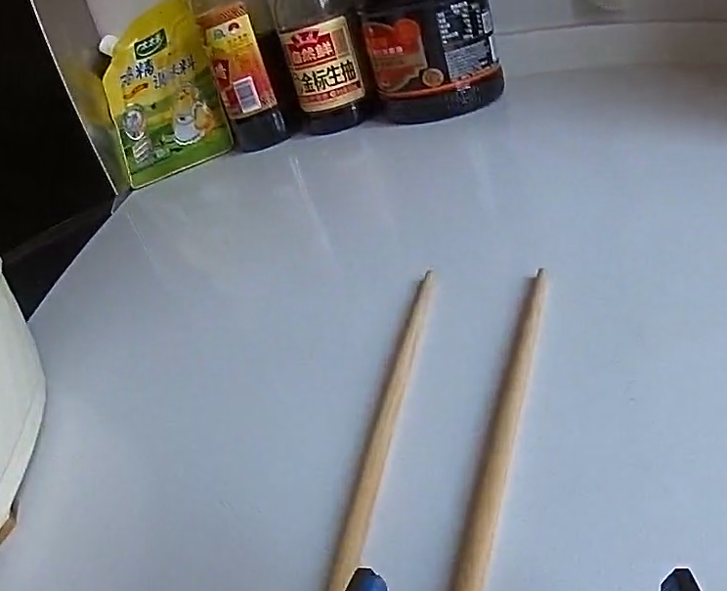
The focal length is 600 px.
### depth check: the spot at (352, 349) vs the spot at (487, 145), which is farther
the spot at (487, 145)

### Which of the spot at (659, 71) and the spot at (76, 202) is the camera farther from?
the spot at (76, 202)

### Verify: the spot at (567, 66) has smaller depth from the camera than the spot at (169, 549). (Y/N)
N

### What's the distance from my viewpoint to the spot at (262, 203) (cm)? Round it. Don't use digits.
forty-three centimetres

